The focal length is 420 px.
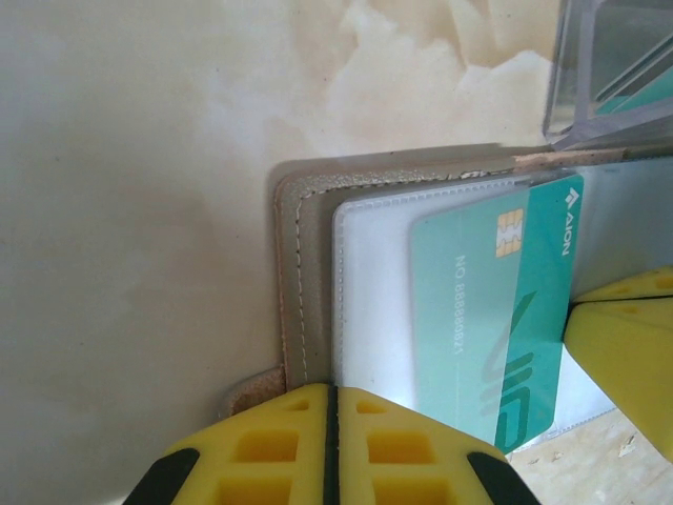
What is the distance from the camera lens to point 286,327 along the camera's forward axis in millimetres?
87

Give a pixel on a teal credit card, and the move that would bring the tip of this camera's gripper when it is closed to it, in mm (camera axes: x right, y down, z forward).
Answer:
(494, 305), offset (41, -22, 11)

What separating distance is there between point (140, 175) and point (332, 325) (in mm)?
47

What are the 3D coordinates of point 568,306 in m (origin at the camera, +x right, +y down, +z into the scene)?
(0.072, 0.015, 0.123)

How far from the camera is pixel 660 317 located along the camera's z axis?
0.335 feet

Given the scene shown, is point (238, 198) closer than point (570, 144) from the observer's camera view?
Yes

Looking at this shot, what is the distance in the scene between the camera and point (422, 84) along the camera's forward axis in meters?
0.084

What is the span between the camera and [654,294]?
114 mm

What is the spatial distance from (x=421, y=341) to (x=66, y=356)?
0.072m

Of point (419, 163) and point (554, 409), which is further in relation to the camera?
point (554, 409)

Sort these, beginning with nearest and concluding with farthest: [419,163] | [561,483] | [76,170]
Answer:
1. [76,170]
2. [419,163]
3. [561,483]

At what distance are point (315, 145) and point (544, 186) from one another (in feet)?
0.196

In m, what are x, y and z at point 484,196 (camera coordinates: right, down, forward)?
(0.035, -0.014, 0.094)

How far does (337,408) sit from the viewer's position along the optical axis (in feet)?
0.258

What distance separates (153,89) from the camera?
0.063 metres

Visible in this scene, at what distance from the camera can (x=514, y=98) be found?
96mm

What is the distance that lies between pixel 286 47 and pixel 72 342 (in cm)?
6.1

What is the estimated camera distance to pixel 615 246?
12.4 centimetres
